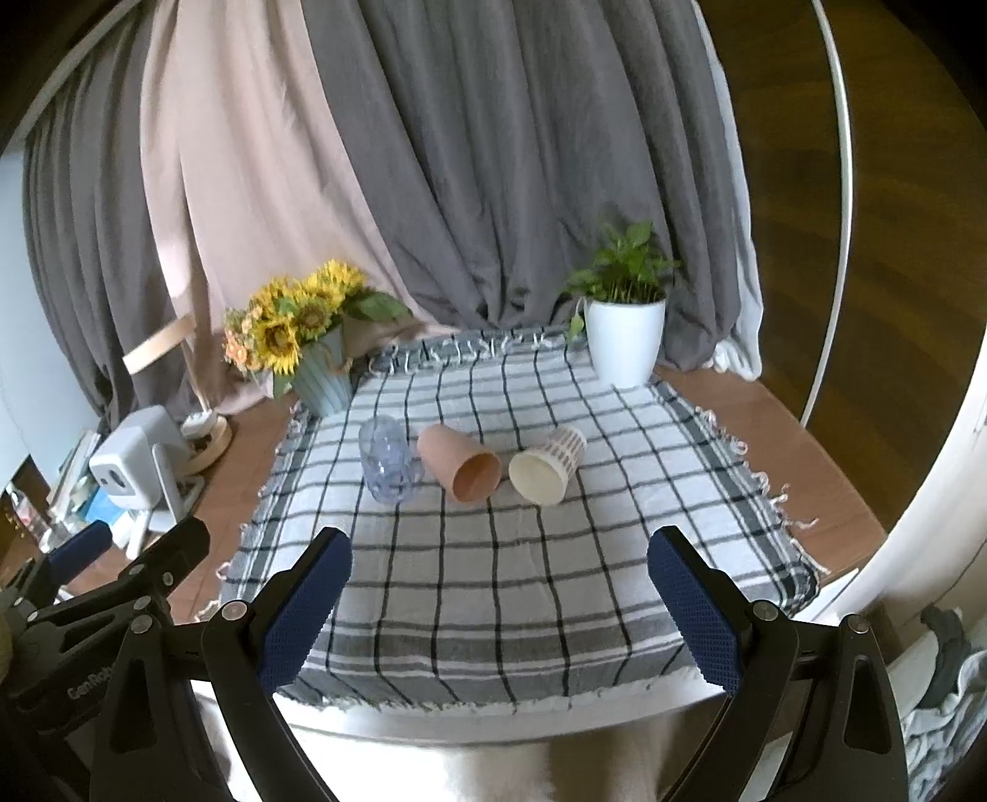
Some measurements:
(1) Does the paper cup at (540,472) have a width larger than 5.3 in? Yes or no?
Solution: No
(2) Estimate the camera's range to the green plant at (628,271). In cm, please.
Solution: 51.0 cm
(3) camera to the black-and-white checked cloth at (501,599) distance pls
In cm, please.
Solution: 35.1 cm
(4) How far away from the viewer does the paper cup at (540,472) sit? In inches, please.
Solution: 16.9 in
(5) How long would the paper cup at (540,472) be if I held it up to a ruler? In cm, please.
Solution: 10.2 cm
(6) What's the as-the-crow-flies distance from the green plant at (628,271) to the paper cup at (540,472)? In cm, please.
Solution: 32.7 cm
